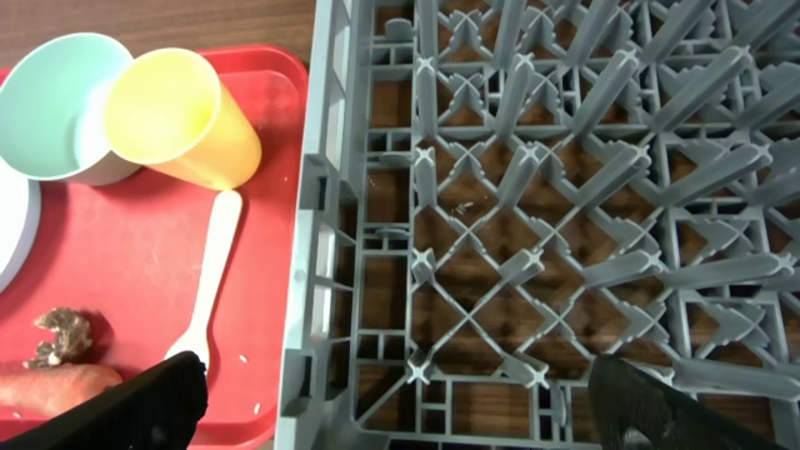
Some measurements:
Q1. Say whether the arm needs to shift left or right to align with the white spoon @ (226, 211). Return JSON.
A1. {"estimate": "left"}

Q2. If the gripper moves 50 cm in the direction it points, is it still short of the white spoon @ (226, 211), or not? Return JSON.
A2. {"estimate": false}

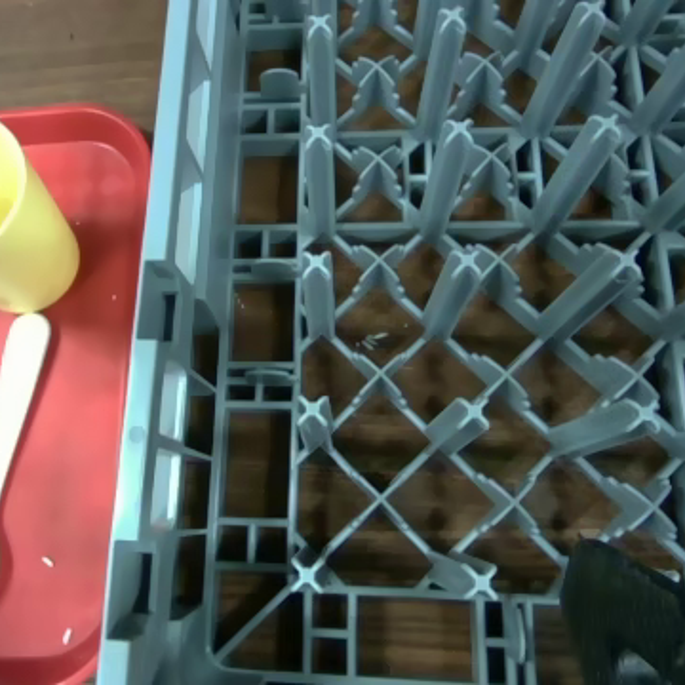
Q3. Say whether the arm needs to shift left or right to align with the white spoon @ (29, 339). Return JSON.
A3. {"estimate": "left"}

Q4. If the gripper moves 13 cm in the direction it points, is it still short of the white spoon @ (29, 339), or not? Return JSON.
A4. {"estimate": true}

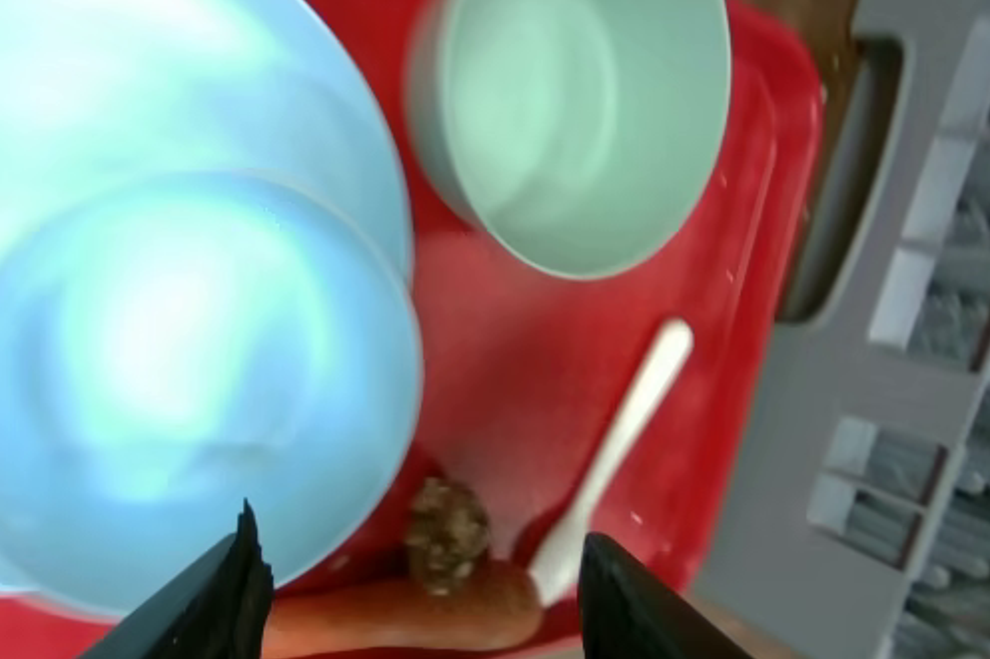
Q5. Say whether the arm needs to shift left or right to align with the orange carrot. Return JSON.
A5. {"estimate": "left"}

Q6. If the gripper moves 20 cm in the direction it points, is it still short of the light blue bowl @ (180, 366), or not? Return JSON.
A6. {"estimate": false}

